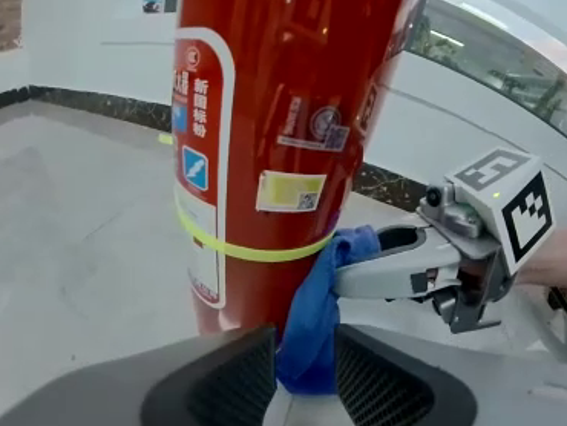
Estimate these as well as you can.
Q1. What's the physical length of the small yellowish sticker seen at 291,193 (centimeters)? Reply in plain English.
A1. Taking its longest dimension, the small yellowish sticker seen at 291,193 measures about 3.2 cm.

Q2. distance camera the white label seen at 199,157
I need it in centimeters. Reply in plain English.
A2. Measured from the camera, the white label seen at 199,157 is 10.7 cm away.

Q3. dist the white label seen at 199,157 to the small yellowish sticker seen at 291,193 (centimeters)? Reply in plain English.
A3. The vector from the white label seen at 199,157 to the small yellowish sticker seen at 291,193 has a length of 4.9 cm.

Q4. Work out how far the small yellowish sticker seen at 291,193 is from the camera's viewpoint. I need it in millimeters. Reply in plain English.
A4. From the lens, the small yellowish sticker seen at 291,193 is about 115 mm away.

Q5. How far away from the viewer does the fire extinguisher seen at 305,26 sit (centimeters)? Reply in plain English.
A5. The fire extinguisher seen at 305,26 appears at a camera distance of 7.2 cm.

